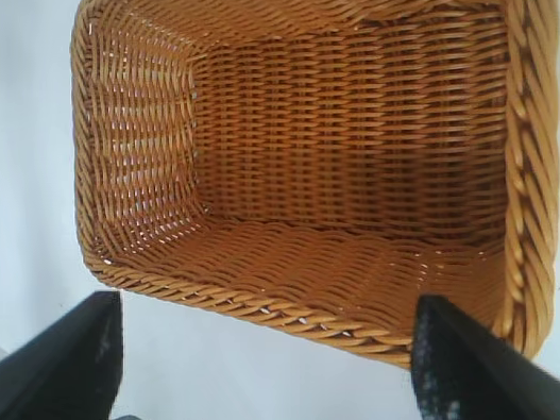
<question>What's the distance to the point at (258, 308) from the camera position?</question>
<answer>It's 25.8 cm away.</answer>
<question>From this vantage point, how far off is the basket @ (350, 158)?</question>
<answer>Maybe 31.3 cm.</answer>
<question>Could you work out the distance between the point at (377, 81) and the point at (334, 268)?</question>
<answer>They're about 10.6 cm apart.</answer>
